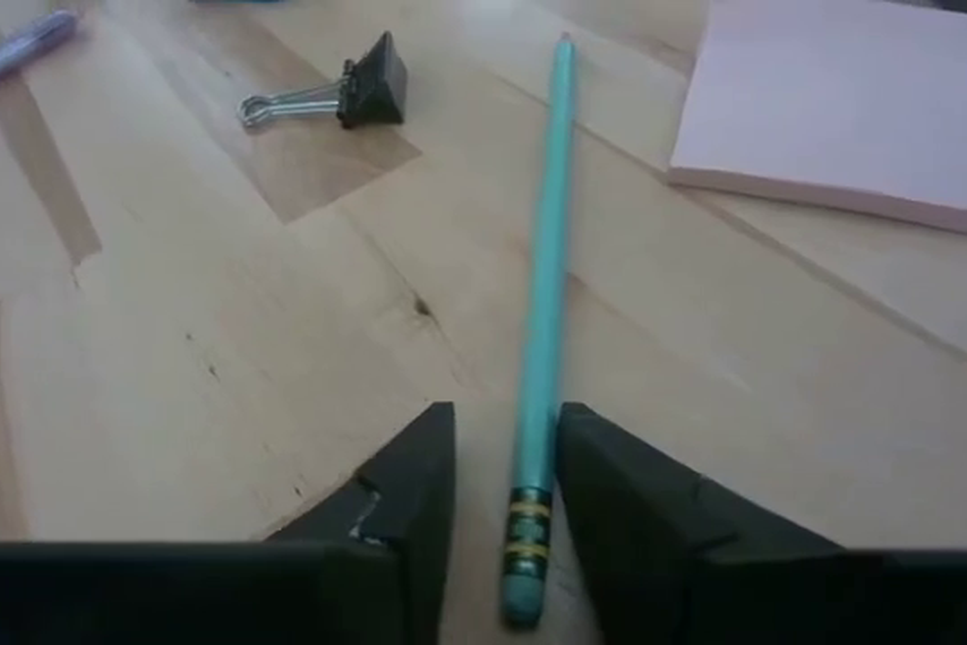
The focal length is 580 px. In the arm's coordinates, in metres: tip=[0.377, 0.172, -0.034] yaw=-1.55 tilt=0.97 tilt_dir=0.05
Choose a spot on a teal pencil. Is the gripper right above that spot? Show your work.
Teal pencil: pixel (543, 269)
Going straight down, the gripper lands at: (510, 425)
Gap right in the picture ≈ 0.006 m
Gap up in the picture ≈ 0.023 m
Picture right, in the arm's axes = (cos(yaw), sin(yaw)) = (cos(-1.55), sin(-1.55)) = (0.021, -1.000)
Picture up, in the arm's axes = (-sin(yaw), cos(yaw)) = (1.000, 0.021)
Move = gap right * picture right + gap up * picture up = 0.006 * (0.021, -1.000) + 0.023 * (1.000, 0.021) = (0.023, -0.006) m
New position = tip + move = (0.377, 0.172) + (0.023, -0.006) = (0.400, 0.166) m
Distance to move = sqrt(0.023^2 + (-0.006)^2) = 0.024 m
Lined up (within 0.02 m)? 0.024 >= 0.02, so no
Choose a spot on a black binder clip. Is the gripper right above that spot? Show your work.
Black binder clip: pixel (350, 90)
Going straight down, the gripper lands at: (510, 425)
Gap right in the picture ≈ -0.036 m
Gap up in the picture ≈ 0.084 m
Picture right, in the arm's axes = (cos(yaw), sin(yaw)) = (cos(-1.55), sin(-1.55)) = (0.021, -1.000)
Picture up, in the arm's axes = (-sin(yaw), cos(yaw)) = (1.000, 0.021)
Move = gap right * picture right + gap up * picture up = -0.036 * (0.021, -1.000) + 0.084 * (1.000, 0.021) = (0.083, 0.038) m
New position = tip + move = (0.377, 0.172) + (0.083, 0.038) = (0.460, 0.210) m
Distance to move = sqrt(0.083^2 + 0.038^2) = 0.091 m
Lined up (within 0.02 m)? 0.091 >= 0.02, so no
